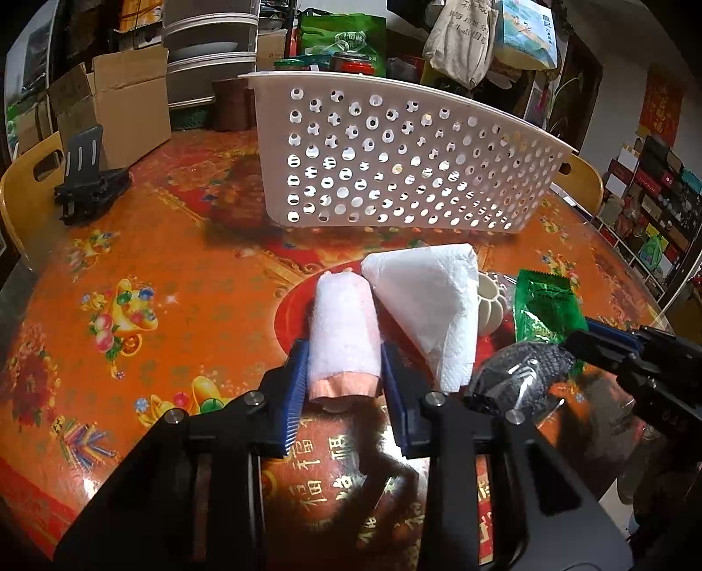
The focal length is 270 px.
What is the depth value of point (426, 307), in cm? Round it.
13
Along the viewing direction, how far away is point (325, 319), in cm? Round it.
12
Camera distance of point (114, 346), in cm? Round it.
12
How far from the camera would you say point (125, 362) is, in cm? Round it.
12
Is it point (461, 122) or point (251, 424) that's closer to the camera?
point (251, 424)
